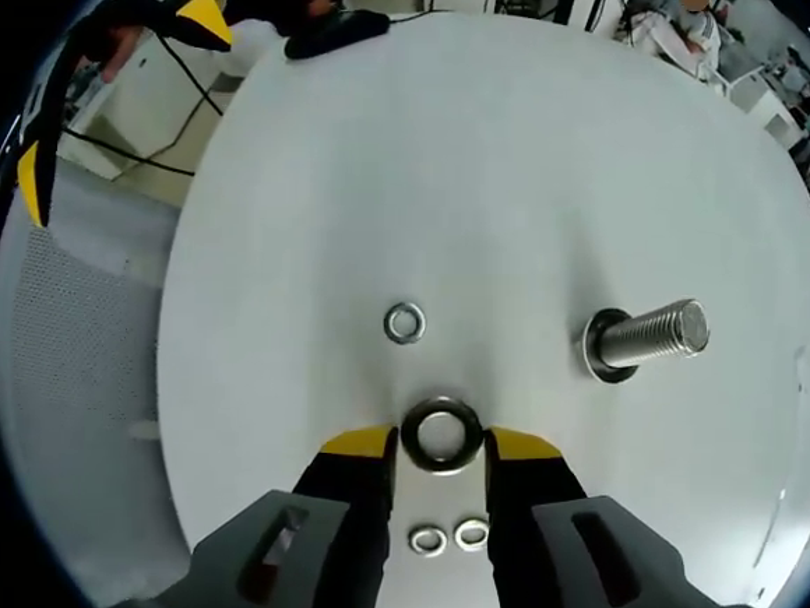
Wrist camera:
[request] will need to grip the small washer at (404, 320), how wide is it
[reply] 1.8 centimeters
[request] I need to know which is nearer the camera, the large upright bolt or the large washer at (442, 432).
[reply] the large upright bolt
[request] From where this photo was taken, how far away is the small washer at (404, 320)?
[reply] 13.4 centimeters
